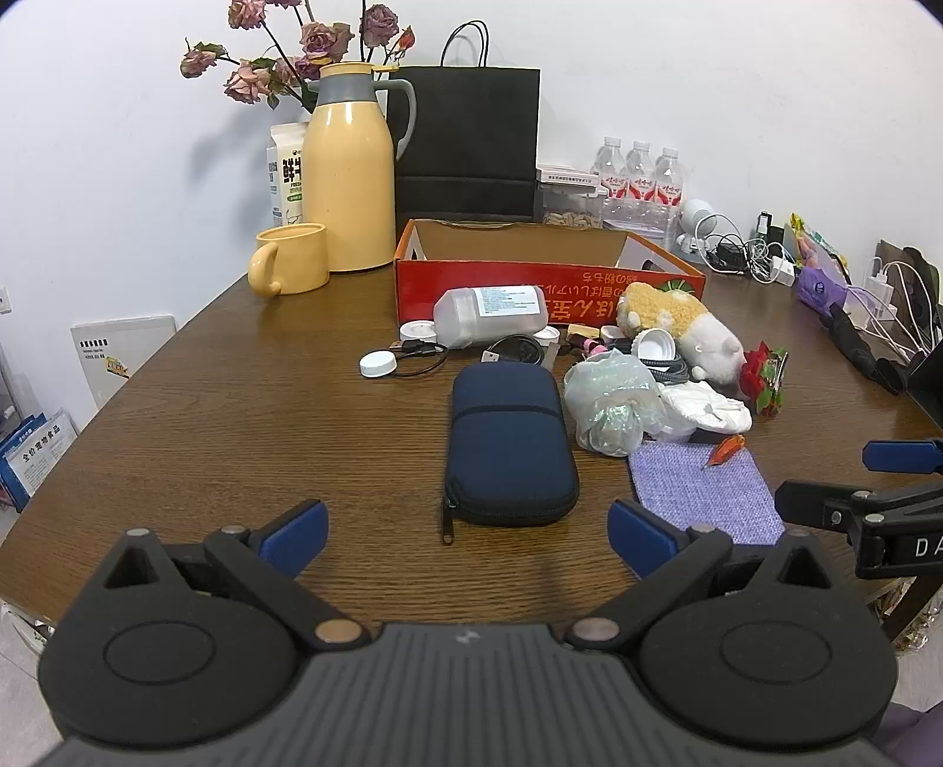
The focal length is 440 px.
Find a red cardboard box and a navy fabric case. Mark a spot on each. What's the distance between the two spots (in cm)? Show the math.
Red cardboard box: at (581, 270), depth ~ 40.6 cm
Navy fabric case: at (512, 467), depth ~ 23.2 cm
Offset across the image ~ 18.0 cm
Depth offset = 40.6 - 23.2 = 17.4 cm
Distance = sqrt(offset across the image**2 + depth offset**2) = sqrt(18.0**2 + 17.4**2) = 25.0 cm
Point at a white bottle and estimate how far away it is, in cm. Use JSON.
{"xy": [610, 166], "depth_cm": 74.0}
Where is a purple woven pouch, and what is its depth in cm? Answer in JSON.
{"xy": [728, 496], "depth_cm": 23.6}
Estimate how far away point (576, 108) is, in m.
0.700
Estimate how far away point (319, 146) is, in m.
0.506
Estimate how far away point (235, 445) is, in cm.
27.2
